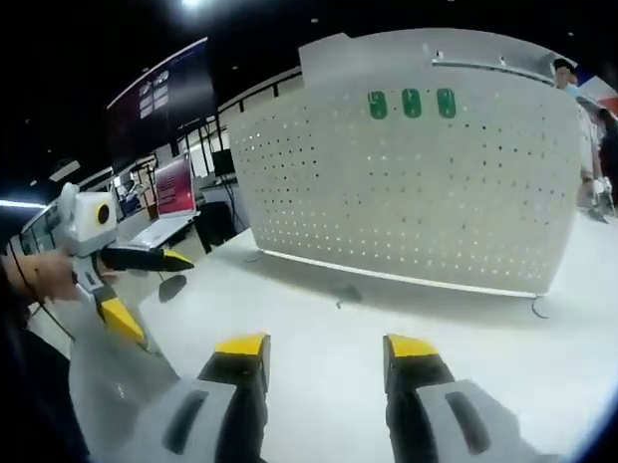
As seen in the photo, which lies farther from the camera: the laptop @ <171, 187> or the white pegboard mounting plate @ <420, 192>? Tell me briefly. It's the laptop.
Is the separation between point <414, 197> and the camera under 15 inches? Yes.
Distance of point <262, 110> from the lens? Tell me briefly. Roughly 14.8 inches.
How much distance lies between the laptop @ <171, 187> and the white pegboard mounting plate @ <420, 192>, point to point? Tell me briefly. Roughly 35.1 inches in a straight line.
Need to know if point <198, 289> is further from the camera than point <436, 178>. Yes.
